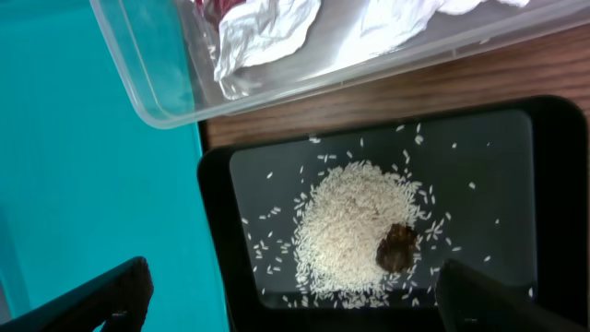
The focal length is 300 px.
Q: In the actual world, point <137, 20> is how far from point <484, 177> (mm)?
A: 275 mm
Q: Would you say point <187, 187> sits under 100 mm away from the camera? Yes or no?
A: no
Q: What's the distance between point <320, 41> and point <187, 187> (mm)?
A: 188 mm
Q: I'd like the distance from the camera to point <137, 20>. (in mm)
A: 189 mm
